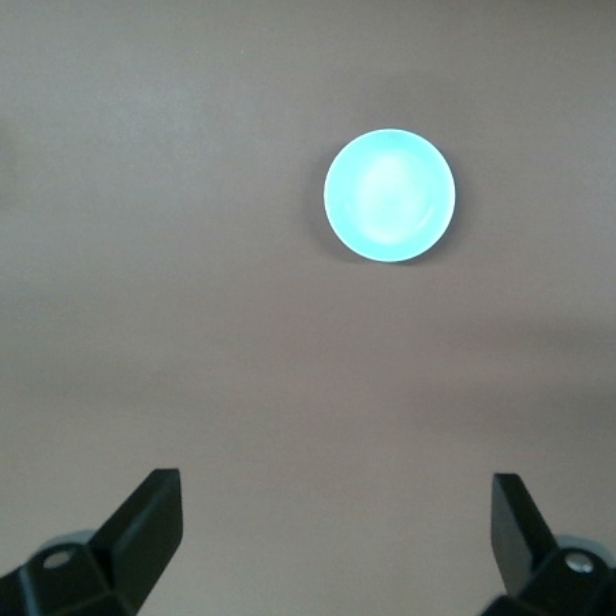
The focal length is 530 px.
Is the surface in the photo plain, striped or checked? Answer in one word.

Plain

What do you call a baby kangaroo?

A joey

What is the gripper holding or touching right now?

Nothing, it's empty.

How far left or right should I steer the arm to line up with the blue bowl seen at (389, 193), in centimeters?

2.8cm right

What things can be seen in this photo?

A pale turquoise bowl on a plain grey-brown surface, and two dark gripper fingers.

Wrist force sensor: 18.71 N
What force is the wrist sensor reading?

18.71 N

